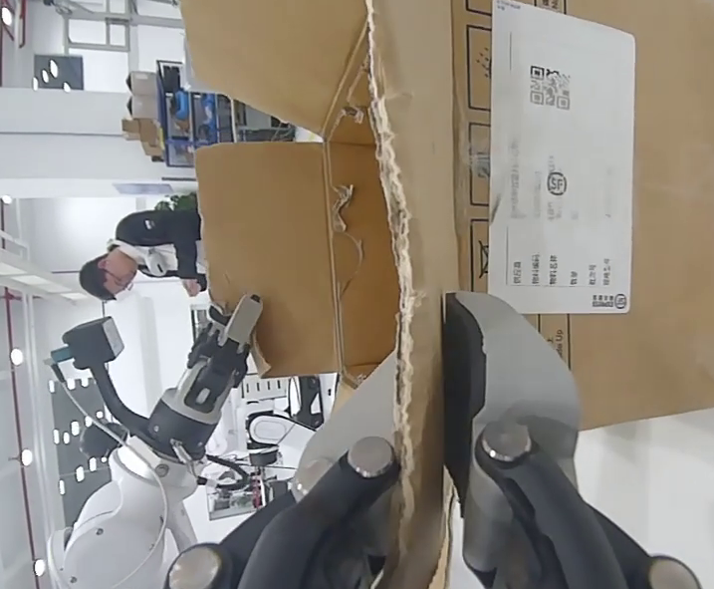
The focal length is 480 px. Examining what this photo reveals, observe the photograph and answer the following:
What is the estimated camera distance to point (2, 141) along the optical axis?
631.3 cm

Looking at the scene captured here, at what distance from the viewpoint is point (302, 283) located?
0.489 meters

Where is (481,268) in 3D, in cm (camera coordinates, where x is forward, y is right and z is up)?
(17.6, 4.5, 1.0)

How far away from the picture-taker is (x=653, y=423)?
0.276 m

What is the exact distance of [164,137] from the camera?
6337 millimetres

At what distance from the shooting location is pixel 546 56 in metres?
0.195

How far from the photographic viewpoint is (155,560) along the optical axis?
0.433 metres

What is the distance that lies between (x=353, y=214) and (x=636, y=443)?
31.5cm

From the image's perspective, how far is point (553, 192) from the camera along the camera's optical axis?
0.191m

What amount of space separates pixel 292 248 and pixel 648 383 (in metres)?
0.362

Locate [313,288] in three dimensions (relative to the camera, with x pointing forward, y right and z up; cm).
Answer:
(48.9, -4.4, 0.5)

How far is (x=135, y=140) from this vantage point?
21.628 ft

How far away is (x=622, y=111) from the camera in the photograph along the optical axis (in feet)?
0.671

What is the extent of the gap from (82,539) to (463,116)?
45.0 cm

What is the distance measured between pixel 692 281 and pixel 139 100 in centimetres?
696.2

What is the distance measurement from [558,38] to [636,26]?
4.7cm

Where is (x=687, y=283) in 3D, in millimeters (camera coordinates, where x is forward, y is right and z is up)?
(215, 165, 7)

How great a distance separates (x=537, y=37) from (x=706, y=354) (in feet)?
0.578
